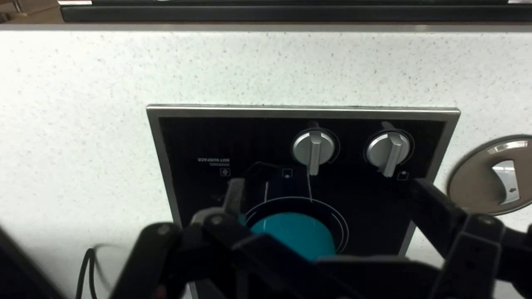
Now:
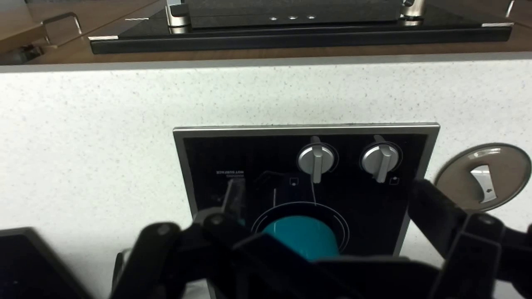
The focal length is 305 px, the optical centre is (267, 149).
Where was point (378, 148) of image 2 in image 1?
[386, 136]
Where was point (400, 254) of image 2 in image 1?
[405, 256]
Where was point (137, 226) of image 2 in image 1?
[109, 219]
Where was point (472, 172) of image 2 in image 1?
[493, 168]
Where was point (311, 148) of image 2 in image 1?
[308, 133]
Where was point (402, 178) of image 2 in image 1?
[411, 173]
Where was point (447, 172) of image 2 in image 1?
[463, 168]
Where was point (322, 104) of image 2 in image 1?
[322, 81]
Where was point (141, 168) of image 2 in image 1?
[112, 152]
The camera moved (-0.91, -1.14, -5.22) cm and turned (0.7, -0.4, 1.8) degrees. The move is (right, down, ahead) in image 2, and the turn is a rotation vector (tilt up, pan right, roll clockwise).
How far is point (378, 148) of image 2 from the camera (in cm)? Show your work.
Same point in image 1: (386, 136)
Lens distortion: small
Corrected for the turn = (386, 136) rotated by (-0.7, 0.4, -1.8) degrees = (388, 136)
Disparity in y = 136 − 148 = -12 px
Pixels from centre = 136 − 149 = -13 px
Depth = (focal length × move down − pixels from centre × move ahead) ÷ disparity = (305 × (-1.14) − (-13) × (-5.22)) ÷ (-12) = (-347.7 − 67.86) ÷ (-12) = -415.56 ÷ (-12) = 34.6 cm
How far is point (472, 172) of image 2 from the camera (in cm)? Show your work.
Same point in image 1: (493, 168)
Lens distortion: small
Corrected for the turn = (493, 168) rotated by (-0.7, 0.4, -1.8) degrees = (497, 165)
Disparity in x = 497 − 472 = 25 px
Pixels from centre = 497 − 267 = 230 px
Depth = (focal length × move right − pixels from centre × move ahead) ÷ disparity = (305 × (-0.91) − 230 × (-5.22)) ÷ 25 = (-277.55 − (-1200.6)) ÷ 25 = 923.05 ÷ 25 = 36.9 cm
